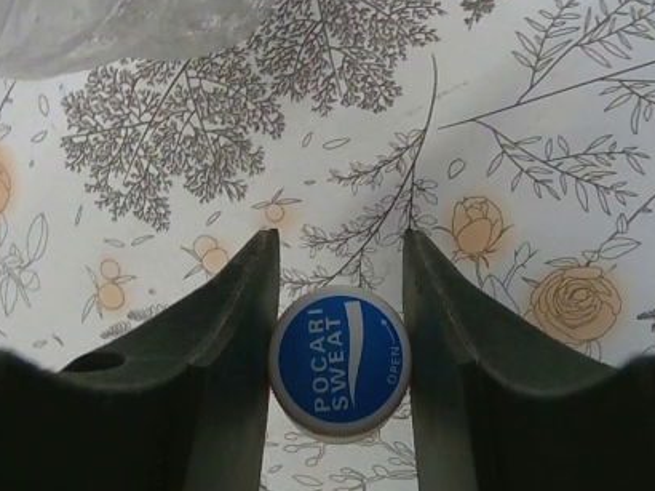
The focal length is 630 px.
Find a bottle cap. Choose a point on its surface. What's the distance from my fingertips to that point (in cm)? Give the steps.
Where the fingertips would meet: pixel (343, 247), depth ~ 14.9 cm
Bottle cap: pixel (339, 344), depth ~ 12.8 cm
Ahead = object depth - fingertip depth = 12.8 - 14.9 = -2.1 cm
Right of the fingertips ~ -0.1 cm
Down from the fingertips ~ 1.7 cm
Distance = sqrt(ahead**2 + right**2 + down**2) = sqrt((-2.1)**2 + (-0.1)**2 + 1.7**2) = 2.7 cm
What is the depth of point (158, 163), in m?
0.219
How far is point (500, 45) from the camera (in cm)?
18.5
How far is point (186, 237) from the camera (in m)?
0.224
